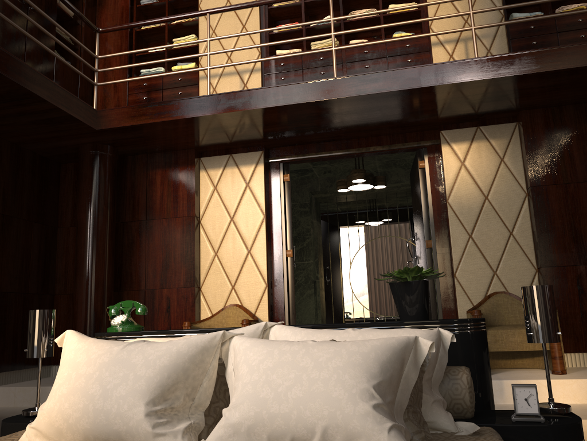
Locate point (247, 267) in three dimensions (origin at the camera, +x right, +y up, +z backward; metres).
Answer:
(-0.39, -0.40, -4.30)

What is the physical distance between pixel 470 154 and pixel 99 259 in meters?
3.11

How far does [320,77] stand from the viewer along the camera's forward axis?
4526 mm

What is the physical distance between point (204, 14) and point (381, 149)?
71.0 inches

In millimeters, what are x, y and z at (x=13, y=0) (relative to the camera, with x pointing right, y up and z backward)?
(-2243, 1756, -4071)

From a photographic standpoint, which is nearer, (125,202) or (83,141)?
(83,141)

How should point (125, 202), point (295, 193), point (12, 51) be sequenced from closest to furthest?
point (12, 51) < point (125, 202) < point (295, 193)

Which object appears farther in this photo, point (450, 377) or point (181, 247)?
point (181, 247)

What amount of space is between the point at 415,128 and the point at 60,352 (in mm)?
3612

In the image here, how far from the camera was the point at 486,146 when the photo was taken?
4.04m

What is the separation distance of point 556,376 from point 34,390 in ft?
11.7

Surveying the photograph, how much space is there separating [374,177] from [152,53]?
254cm

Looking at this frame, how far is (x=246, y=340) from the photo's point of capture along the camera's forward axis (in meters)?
1.31

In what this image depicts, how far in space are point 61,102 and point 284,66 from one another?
1.95 metres

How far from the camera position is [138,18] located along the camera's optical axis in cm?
521

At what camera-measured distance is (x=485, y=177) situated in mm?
3999

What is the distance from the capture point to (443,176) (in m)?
4.11

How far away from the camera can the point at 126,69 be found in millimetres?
4978

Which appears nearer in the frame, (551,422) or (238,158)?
(551,422)

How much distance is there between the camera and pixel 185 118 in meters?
3.84

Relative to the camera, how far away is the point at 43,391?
369 cm

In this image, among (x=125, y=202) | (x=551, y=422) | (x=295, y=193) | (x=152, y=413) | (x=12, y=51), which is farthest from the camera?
(x=295, y=193)

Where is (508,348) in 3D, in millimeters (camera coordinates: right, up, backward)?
(1414, -838, -3339)
